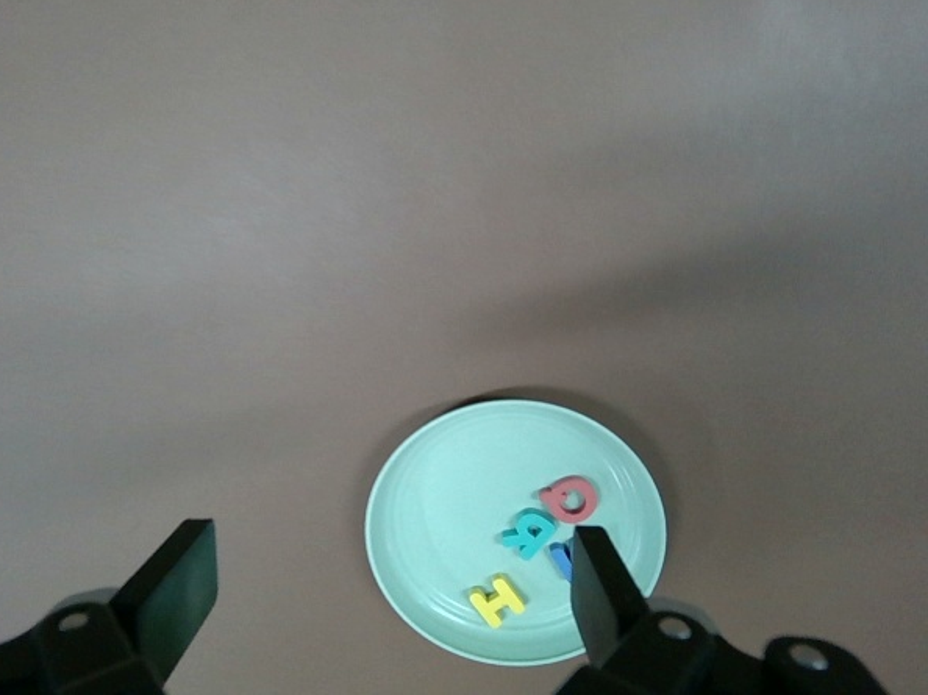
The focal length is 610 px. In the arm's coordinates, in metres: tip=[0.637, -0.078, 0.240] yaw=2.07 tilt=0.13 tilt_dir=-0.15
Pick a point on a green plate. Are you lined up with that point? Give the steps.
Green plate: at (428, 531)
Where the gripper would land: (446, 350)
Error right in the picture ≈ -0.015 m
Error up in the picture ≈ -0.133 m
Picture right, in the arm's axes = (cos(yaw), sin(yaw)) = (cos(2.07), sin(2.07)) = (-0.479, 0.878)
Picture up, in the arm's axes = (-sin(yaw), cos(yaw)) = (-0.878, -0.479)
Move = error right × picture right + error up × picture up = -0.015 × (-0.479, 0.878) + (-0.133) × (-0.878, -0.479) = (0.124, 0.051) m
Goal = tip + move = (0.637, -0.078) + (0.124, 0.051) = (0.761, -0.027) m
Length of the move = √(0.124² + 0.051²) = 0.134 m
Lined up (within 0.02 m)? 0.134 ≥ 0.02, so no
